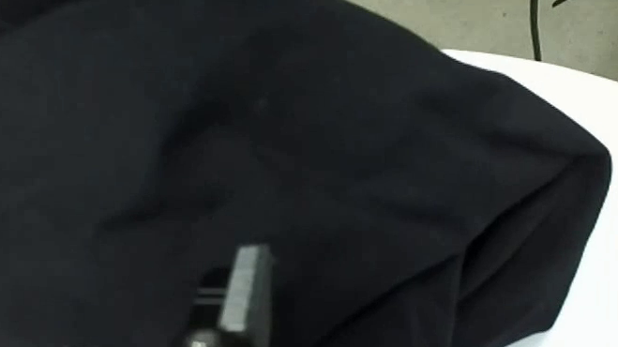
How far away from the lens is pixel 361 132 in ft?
0.73

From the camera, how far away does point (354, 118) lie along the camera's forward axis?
223 millimetres

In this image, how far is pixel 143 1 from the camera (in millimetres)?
201

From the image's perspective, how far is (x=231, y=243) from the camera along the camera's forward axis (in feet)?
0.62

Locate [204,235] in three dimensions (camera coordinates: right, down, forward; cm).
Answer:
(-2.8, 1.7, 18.8)

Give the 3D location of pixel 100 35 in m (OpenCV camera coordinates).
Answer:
(-0.059, -0.039, 0.198)

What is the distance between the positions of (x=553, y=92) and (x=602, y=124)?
0.124 feet

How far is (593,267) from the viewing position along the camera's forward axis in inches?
16.84

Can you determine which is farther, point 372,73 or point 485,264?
point 485,264

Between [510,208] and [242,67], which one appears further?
[510,208]

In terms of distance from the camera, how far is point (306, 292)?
18.5cm

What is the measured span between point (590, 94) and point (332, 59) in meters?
0.29

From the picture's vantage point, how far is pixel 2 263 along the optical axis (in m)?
0.19

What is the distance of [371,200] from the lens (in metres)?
0.22

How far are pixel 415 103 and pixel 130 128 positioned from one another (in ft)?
0.32

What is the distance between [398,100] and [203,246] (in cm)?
8.7

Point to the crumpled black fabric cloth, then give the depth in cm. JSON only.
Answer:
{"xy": [220, 128], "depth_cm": 20.1}
